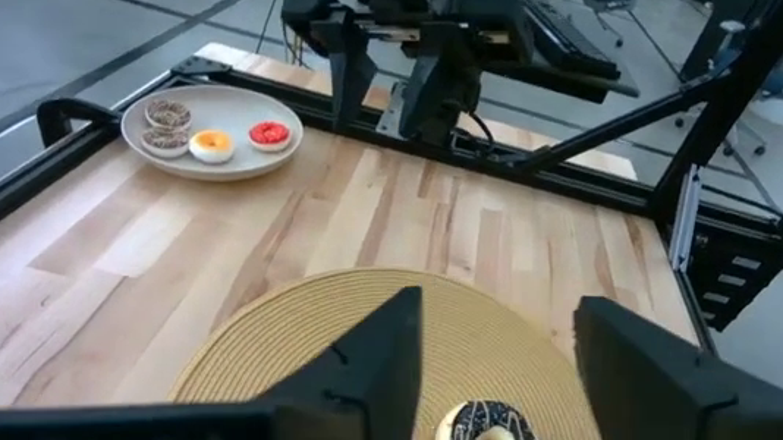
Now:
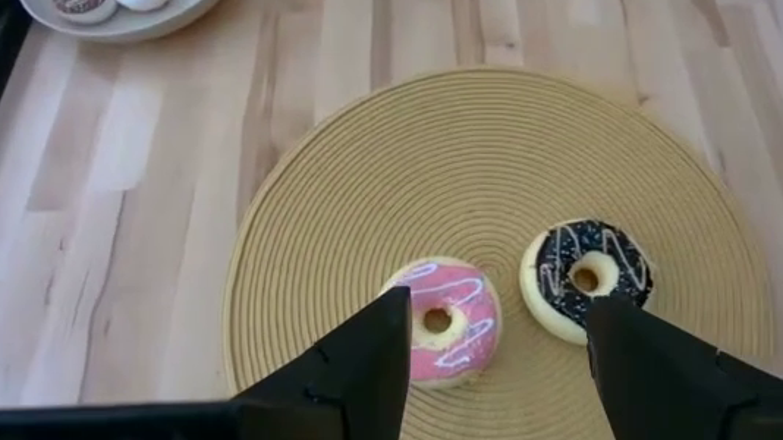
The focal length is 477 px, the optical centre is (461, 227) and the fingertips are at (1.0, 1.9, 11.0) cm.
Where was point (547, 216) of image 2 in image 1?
[467, 394]
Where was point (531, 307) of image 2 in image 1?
out of view
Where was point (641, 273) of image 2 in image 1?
out of view
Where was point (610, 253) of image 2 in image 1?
[512, 430]
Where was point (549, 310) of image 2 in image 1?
out of view
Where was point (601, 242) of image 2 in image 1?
[507, 421]
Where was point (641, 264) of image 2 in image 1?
out of view
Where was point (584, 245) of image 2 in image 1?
[493, 419]
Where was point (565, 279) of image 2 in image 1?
out of view
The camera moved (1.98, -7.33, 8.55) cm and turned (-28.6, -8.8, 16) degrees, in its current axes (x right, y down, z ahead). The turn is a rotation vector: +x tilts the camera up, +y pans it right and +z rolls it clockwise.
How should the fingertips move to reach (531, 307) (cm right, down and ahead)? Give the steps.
In image 1: out of view, so can't triangulate
Depth by eye ≈ 29.7 cm
Right of the camera = (x - centre x) · depth / focal length = (531 - 461) · 29.7 / 477 = 4.4 cm
Down from the camera = (y - centre y) · depth / focal length = (307 - 227) · 29.7 / 477 = 5.0 cm
Offset = (right, down, depth) - fingertips = (4.4, 5.0, 29.7) - (1.0, 1.9, 11.0) = (3.4, 3.1, 18.7) cm
Between the fingers? no
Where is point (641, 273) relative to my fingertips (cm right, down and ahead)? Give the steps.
In image 1: out of view, so can't triangulate
Depth by eye ≈ 29.2 cm
Right of the camera = (x - centre x) · depth / focal length = (641 - 461) · 29.2 / 477 = 11.0 cm
Down from the camera = (y - centre y) · depth / focal length = (273 - 227) · 29.2 / 477 = 2.8 cm
Offset = (right, down, depth) - fingertips = (11.0, 2.8, 29.2) - (1.0, 1.9, 11.0) = (10.0, 0.9, 18.2) cm
Between the fingers? no
